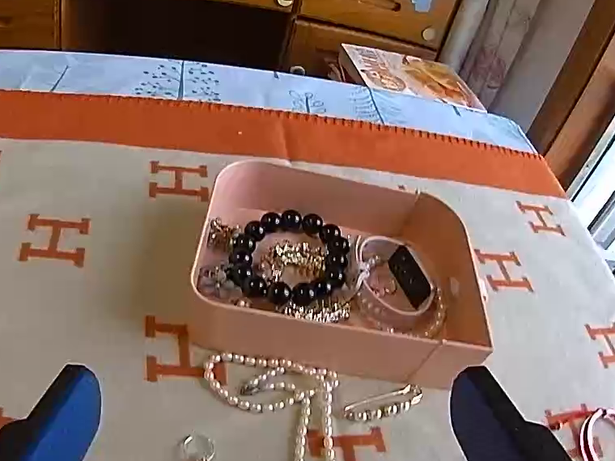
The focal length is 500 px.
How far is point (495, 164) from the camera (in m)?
0.494
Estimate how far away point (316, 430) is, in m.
0.262
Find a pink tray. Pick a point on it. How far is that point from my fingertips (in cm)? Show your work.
Where the fingertips would meet: pixel (268, 369), depth: about 13.1 cm
Pink tray: pixel (252, 186), depth: about 35.4 cm
Ahead = object depth - fingertip depth = 35.4 - 13.1 = 22.3 cm
Right of the fingertips: about -1.2 cm
Down from the fingertips: about -7.3 cm
Distance = sqrt(ahead^2 + right^2 + down^2) = sqrt(22.3^2 + (-1.2)^2 + (-7.3)^2) = 23.5 cm
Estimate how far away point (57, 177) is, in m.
0.357
